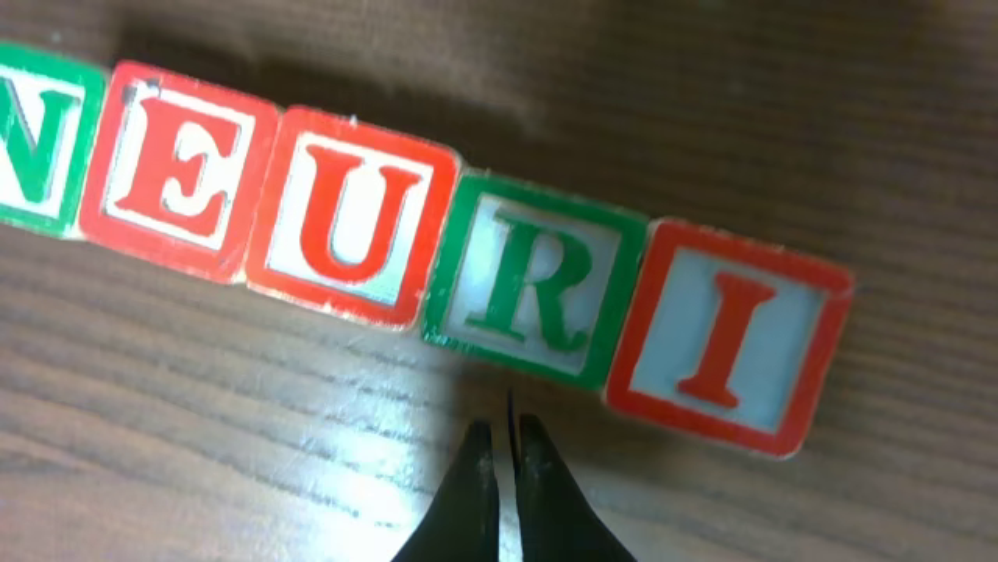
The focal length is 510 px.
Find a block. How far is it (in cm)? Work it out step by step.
Location: (535, 272)
Opposite edges: (439, 251), (628, 306)
Apparent size = sqrt((628 - 439)^2 + (306 - 251)^2) = 197 px
Real size: about 3.0 cm
Distance = focal length * real size / apparent size = 510 * 3.0 / 197 = 7.8 cm
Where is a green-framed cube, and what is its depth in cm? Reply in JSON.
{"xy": [53, 88], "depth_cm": 8.3}
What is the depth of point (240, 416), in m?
0.115
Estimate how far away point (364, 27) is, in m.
0.108
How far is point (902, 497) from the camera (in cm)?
10.1
